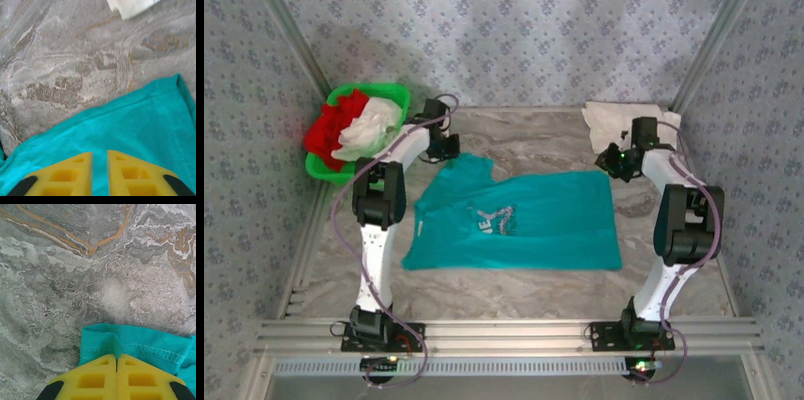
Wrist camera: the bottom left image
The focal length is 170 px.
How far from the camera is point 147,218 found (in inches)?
4.03

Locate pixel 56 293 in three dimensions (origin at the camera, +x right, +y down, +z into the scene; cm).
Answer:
(-2.3, -0.5, 9.9)

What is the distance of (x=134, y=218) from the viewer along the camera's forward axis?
10.1 cm

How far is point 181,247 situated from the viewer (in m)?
0.108

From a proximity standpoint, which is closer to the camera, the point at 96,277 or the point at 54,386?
the point at 54,386

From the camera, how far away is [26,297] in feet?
0.316

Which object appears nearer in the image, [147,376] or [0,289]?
[147,376]

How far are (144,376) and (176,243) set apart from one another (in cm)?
8.6

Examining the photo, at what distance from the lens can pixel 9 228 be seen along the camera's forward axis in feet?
0.299

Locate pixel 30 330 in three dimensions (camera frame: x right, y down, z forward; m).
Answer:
(-0.038, 0.016, 0.099)

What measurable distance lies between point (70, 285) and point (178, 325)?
3.07 inches

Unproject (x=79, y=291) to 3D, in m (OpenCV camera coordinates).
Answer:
(-0.011, -0.006, 0.101)

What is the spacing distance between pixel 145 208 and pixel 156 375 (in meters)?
0.095

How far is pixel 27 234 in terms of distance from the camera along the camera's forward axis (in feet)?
0.305

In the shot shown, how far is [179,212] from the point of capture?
105 mm

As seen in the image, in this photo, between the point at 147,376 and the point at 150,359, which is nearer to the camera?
the point at 147,376

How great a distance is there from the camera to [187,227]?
107 millimetres

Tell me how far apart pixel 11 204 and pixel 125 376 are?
10.0 cm

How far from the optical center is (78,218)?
0.096m

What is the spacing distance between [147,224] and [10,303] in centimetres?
9.3
